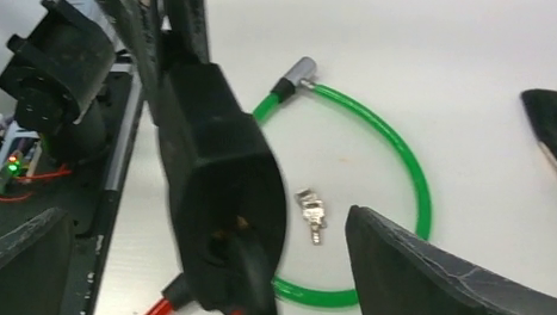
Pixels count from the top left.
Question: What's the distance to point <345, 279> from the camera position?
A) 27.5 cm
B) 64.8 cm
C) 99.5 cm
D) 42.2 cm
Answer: D) 42.2 cm

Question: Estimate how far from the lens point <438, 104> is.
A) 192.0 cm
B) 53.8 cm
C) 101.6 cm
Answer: B) 53.8 cm

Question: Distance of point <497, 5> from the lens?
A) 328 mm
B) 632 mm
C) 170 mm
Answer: B) 632 mm

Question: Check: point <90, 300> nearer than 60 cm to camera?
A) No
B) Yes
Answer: B) Yes

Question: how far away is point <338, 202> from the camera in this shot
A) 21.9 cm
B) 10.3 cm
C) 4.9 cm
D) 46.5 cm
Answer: D) 46.5 cm

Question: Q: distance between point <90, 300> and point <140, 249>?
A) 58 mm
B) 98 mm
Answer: A) 58 mm

